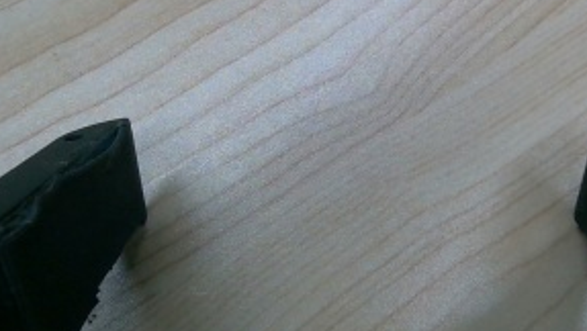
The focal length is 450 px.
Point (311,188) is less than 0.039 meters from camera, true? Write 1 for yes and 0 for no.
0
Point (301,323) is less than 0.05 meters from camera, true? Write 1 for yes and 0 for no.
0
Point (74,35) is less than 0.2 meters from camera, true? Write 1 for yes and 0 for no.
1
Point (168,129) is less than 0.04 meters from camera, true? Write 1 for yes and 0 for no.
0
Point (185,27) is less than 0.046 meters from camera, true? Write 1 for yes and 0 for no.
0
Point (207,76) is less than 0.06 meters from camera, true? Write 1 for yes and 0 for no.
0
